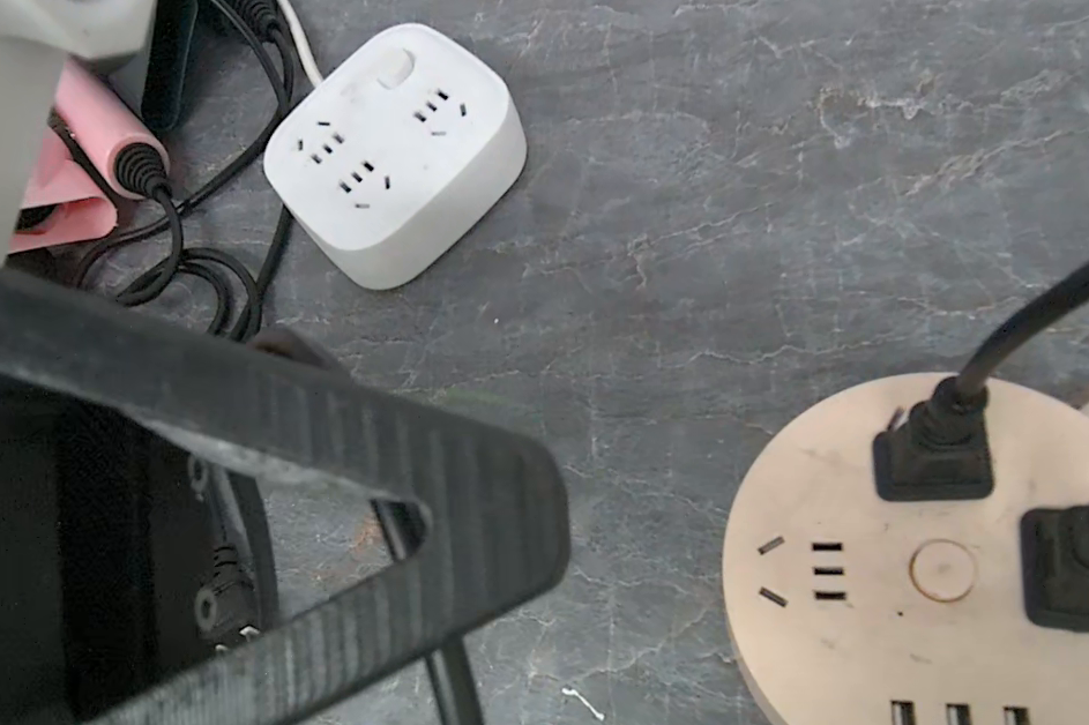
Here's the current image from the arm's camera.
Prompt: relative to the black plug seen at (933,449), is the white square power strip left or right in the picture?
Response: left

Prompt: If the robot picked up the white square power strip, would it need to carry it left or right to reach the round beige socket hub?
Response: right

Prompt: The round beige socket hub is where the white square power strip needs to go. Does it have to move closer to the camera or farther from the camera?
Response: closer

Prompt: In terms of width, is the white square power strip larger than 3in?
Response: Yep.

Prompt: compared to the white square power strip, is the black plug closer to or farther from the camera?
Response: closer

Prompt: in the photo, does the round beige socket hub have to go down or up to get to the black plug?
Response: up

Prompt: Which way does the white square power strip have to go in the picture to reach the round beige socket hub? Up or down?
Response: down

